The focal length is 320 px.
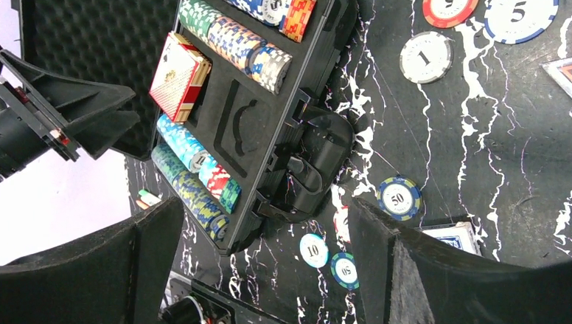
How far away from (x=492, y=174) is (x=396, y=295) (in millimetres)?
200

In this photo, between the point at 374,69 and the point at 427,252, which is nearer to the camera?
the point at 427,252

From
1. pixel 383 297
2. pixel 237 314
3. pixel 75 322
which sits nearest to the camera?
pixel 75 322

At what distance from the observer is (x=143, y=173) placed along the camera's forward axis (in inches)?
25.84

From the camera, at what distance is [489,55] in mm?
233

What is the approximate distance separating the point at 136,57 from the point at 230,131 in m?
0.197

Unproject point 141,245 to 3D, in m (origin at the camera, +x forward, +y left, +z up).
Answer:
(0.103, 0.047, -0.027)

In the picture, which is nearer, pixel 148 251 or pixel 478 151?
pixel 148 251

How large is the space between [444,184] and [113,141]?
0.390m

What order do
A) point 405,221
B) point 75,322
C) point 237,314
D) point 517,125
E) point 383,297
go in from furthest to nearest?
point 237,314 → point 405,221 → point 517,125 → point 383,297 → point 75,322

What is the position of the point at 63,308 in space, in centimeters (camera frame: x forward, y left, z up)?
(6.5, 4.7, -3.1)

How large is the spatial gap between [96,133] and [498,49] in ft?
1.409

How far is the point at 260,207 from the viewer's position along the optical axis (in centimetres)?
35.6

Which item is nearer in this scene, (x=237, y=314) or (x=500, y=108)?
(x=500, y=108)

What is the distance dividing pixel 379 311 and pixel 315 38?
0.740ft

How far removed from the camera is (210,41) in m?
0.338

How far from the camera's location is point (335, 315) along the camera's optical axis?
36.2 centimetres

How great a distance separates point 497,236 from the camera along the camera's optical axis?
0.800 feet

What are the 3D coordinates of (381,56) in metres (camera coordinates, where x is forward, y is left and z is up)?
(0.287, -0.085, 0.094)

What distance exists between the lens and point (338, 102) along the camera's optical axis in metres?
0.322

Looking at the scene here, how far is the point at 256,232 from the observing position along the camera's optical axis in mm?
417

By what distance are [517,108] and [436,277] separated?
0.709 ft

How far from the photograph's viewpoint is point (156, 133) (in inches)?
18.86
